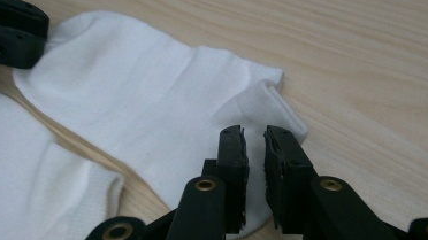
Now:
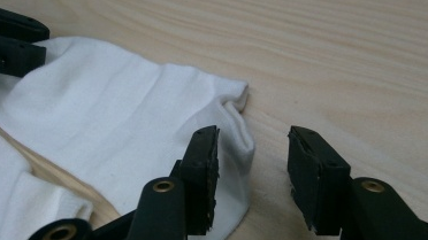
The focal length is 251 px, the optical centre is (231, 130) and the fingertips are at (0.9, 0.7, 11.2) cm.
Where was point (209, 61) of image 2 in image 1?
[238, 46]
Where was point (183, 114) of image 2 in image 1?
[220, 97]
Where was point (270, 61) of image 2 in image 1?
[299, 49]
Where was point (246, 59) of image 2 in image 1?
[275, 46]
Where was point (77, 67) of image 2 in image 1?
[104, 42]
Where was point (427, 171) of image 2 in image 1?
out of view
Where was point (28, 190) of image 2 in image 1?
[56, 162]
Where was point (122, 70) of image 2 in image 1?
[152, 49]
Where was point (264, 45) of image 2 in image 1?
[292, 33]
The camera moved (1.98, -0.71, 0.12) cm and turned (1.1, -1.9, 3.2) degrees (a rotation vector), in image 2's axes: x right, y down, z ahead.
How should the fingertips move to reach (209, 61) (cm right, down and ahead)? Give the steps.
Match in image 1: (238, 46)
Lens distortion: small
Corrected for the turn = (238, 46) rotated by (-1.1, 1.9, -3.2) degrees = (242, 51)
Parallax in x = 242 - 209 = 33 px
Pixels from centre = 242 - 231 = 11 px
Depth = (focal length · move right - pixels from centre · move ahead) / parallax = (251 · 1.98 - 11 · 0.12) / 33 = (496.98 - 1.32) / 33 = 495.66 / 33 = 15.0 cm
Right of the camera = (x - centre x) · depth / focal length = (209 - 231) · 15.0 / 251 = -1.3 cm
Down from the camera = (y - centre y) · depth / focal length = (61 - 130) · 15.0 / 251 = -4.1 cm
From the fingertips = (right, down, depth) - fingertips = (-1.3, -4.1, 15.0) - (0.9, 0.7, 11.2) = (-2.2, -4.8, 3.8) cm
Is that point where the fingertips would close? no
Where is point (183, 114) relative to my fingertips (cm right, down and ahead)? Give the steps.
Match in image 1: (220, 97)
Lens distortion: small
Corrected for the turn = (220, 97) rotated by (-1.1, 1.9, -3.2) degrees = (227, 102)
Parallax in x = 227 - 183 = 44 px
Pixels from centre = 227 - 231 = -4 px
Depth = (focal length · move right - pixels from centre · move ahead) / parallax = (251 · 1.98 - (-4) · 0.12) / 44 = (496.98 - (-0.48)) / 44 = 497.46 / 44 = 11.3 cm
Right of the camera = (x - centre x) · depth / focal length = (183 - 231) · 11.3 / 251 = -2.2 cm
Down from the camera = (y - centre y) · depth / focal length = (114 - 130) · 11.3 / 251 = -0.7 cm
From the fingertips = (right, down, depth) - fingertips = (-2.2, -0.7, 11.3) - (0.9, 0.7, 11.2) = (-3.1, -1.4, 0.1) cm
Is that point where the fingertips would close? maybe
